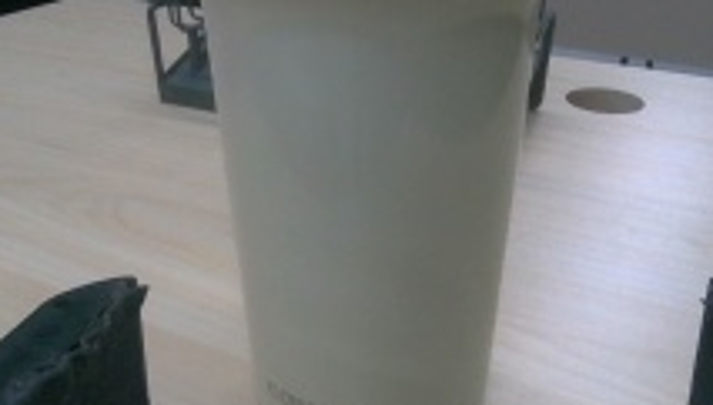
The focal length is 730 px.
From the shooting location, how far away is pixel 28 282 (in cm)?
31.7

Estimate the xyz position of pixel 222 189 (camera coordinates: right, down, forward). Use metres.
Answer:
(-0.073, -0.007, 0.398)

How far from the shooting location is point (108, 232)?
0.36m

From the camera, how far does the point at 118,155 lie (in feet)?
1.43

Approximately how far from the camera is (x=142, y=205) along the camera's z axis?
380 mm

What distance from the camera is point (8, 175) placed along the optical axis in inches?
16.11

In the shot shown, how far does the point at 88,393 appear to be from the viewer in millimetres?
79

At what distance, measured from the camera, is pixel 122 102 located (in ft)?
1.68

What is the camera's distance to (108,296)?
0.09 metres

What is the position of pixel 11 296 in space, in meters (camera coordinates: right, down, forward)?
(-0.148, 0.040, 0.308)

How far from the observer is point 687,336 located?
0.29 meters

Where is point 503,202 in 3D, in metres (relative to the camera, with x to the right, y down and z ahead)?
(0.039, 0.000, 0.196)
